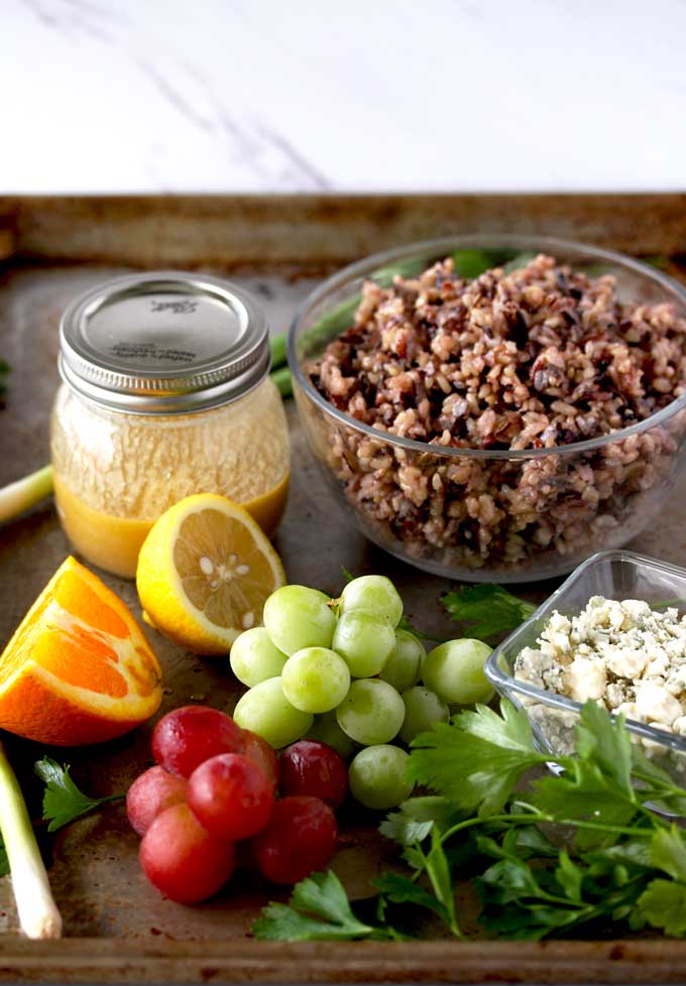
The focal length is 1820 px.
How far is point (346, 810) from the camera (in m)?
0.550
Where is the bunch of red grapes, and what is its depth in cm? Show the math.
Location: (231, 805)
Edges: (126, 809), (342, 800)
Apparent span = sqrt((342 - 126)^2 + (809 - 800)^2) = 216 px
True span: about 6.1 cm
Distance = focal length * true span / apparent span = 1820 * 6.1 / 216 = 51.4 cm
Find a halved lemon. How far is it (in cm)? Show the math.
Location: (207, 574)
Edges: (197, 652), (215, 495)
Apparent span = sqrt((215 - 197)^2 + (652 - 495)^2) = 158 px
True span: about 5.2 cm
Distance = focal length * true span / apparent span = 1820 * 5.2 / 158 = 59.9 cm
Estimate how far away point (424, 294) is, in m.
0.648
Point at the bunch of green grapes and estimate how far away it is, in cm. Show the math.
Location: (352, 681)
Edges: (233, 644), (489, 699)
Apparent span = sqrt((489 - 233)^2 + (699 - 644)^2) = 262 px
True span: about 8.0 cm
Distance = focal length * true span / apparent span = 1820 * 8.0 / 262 = 55.6 cm
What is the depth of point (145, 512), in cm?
62.0
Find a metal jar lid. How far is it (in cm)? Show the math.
Location: (164, 343)
Edges: (62, 347), (267, 341)
Apparent span = sqrt((267 - 62)^2 + (347 - 341)^2) = 205 px
True span: about 7.0 cm
Distance = focal length * true span / apparent span = 1820 * 7.0 / 205 = 62.1 cm
